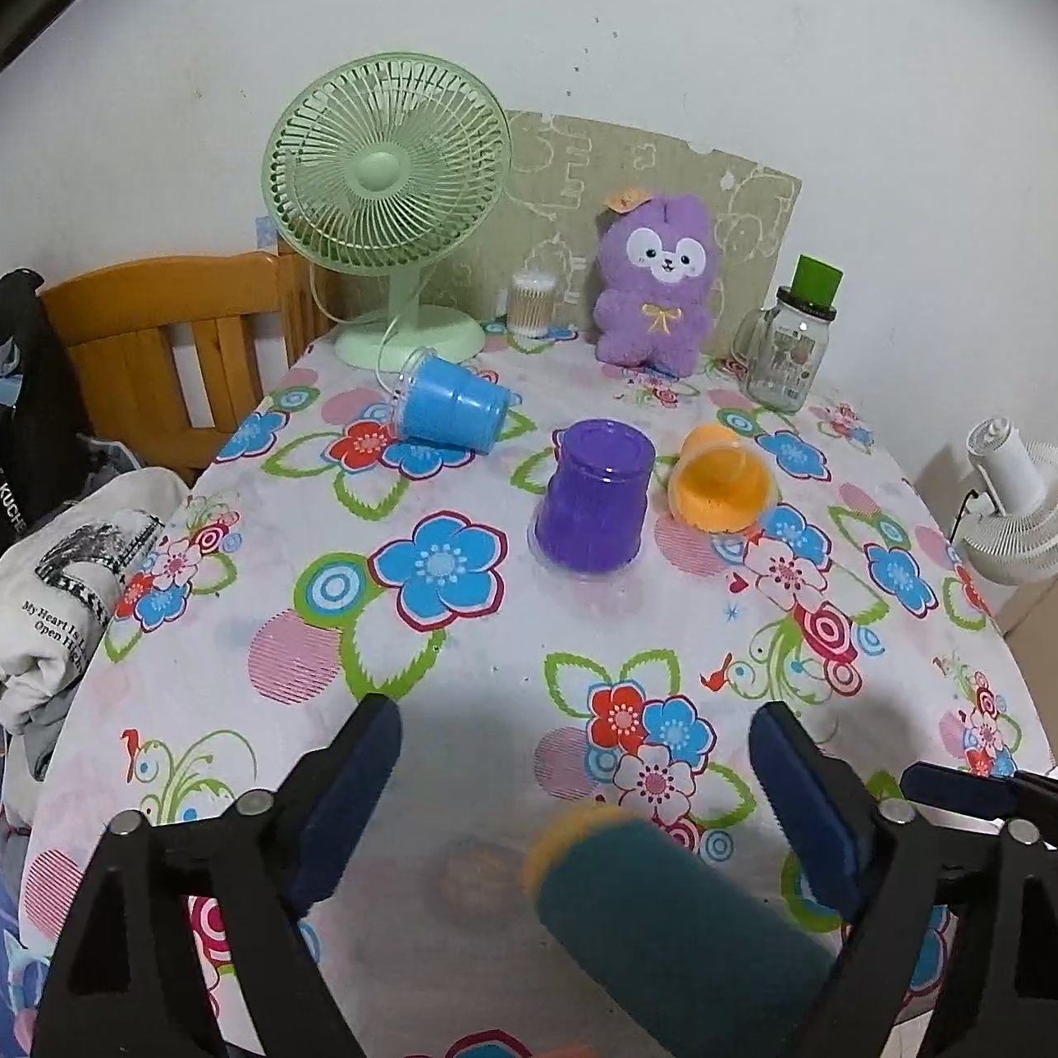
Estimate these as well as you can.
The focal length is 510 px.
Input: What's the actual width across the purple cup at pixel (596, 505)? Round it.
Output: 6 cm
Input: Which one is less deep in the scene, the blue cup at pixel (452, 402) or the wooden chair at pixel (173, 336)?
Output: the blue cup
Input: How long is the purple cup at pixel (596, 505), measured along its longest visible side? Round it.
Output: 9 cm
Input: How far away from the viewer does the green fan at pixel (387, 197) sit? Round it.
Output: 31 cm
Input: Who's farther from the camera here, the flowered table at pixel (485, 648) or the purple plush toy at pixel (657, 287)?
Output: the purple plush toy
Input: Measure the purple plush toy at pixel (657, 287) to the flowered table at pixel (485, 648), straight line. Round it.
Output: 43 cm
